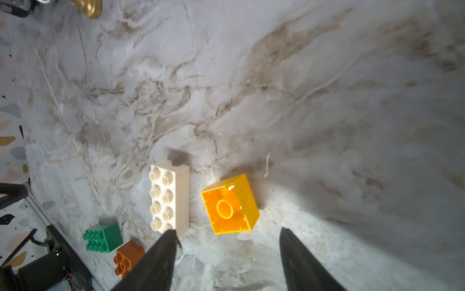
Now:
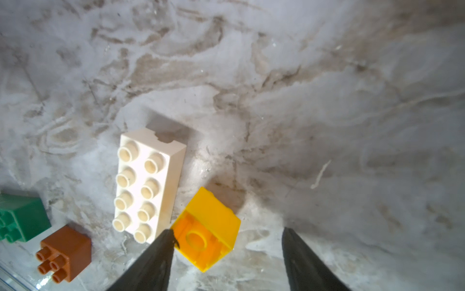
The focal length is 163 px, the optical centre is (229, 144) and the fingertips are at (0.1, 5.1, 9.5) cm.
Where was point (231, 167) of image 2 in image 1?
[212, 173]
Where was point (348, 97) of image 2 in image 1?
[264, 107]
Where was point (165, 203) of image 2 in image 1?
[178, 207]
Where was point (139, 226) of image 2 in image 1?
[165, 225]
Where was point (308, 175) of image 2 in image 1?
[259, 167]
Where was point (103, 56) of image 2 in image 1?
[140, 123]
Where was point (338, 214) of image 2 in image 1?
[291, 195]
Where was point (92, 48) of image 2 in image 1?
[135, 121]
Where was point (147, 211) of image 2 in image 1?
[167, 213]
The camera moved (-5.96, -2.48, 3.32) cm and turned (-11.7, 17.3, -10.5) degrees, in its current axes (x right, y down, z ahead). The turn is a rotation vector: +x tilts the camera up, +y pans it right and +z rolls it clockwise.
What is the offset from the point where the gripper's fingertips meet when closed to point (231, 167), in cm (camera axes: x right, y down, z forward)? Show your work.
Match in image 1: (212, 173)
Lens distortion: small
Without the rotation = (212, 173) rotated by (11.7, -17.3, 10.5) degrees = (157, 132)
Disparity in x = 157 - 231 = -74 px
Pixels from centre = 157 - 229 = -72 px
Depth = (focal length * move right - pixels from centre * move ahead) / disparity = (163 * (-5.96) - (-72) * 3.32) / (-74) = (-971.48 - (-239.04)) / (-74) = -732.44 / (-74) = 9.9 cm
Right of the camera = (x - centre x) * depth / focal length = (231 - 229) * 9.9 / 163 = 0.1 cm
Down from the camera = (y - centre y) * depth / focal length = (167 - 144) * 9.9 / 163 = 1.4 cm
Offset = (right, down, depth) - fingertips = (0.1, 1.4, 9.9) - (0.1, 5.1, 9.5) = (0.0, -3.7, 0.4) cm
Would the fingertips close on that exact spot? no
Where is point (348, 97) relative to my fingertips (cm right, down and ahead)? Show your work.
Match in image 1: (264, 107)
Lens distortion: small
Without the rotation = (264, 107) rotated by (11.7, -17.3, 10.5) degrees = (225, 74)
Disparity in x = 225 - 348 = -123 px
Pixels from centre = 225 - 229 = -4 px
Depth = (focal length * move right - pixels from centre * move ahead) / disparity = (163 * (-5.96) - (-4) * 3.32) / (-123) = (-971.48 - (-13.28)) / (-123) = -958.2 / (-123) = 7.8 cm
Right of the camera = (x - centre x) * depth / focal length = (348 - 229) * 7.8 / 163 = 5.7 cm
Down from the camera = (y - centre y) * depth / focal length = (97 - 144) * 7.8 / 163 = -2.2 cm
Offset = (right, down, depth) - fingertips = (5.7, -2.2, 7.8) - (0.1, 5.1, 9.5) = (5.6, -7.3, -1.7) cm
Would the fingertips close on that exact spot? no
